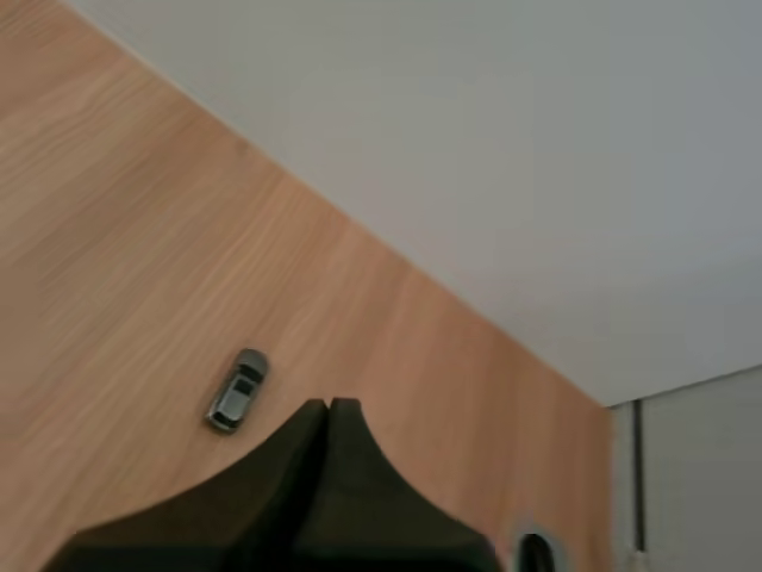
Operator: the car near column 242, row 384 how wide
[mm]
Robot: approx. 24 millimetres
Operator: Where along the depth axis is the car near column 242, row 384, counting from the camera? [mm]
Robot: approx. 341 millimetres
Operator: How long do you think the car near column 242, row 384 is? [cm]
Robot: approx. 6.5 centimetres
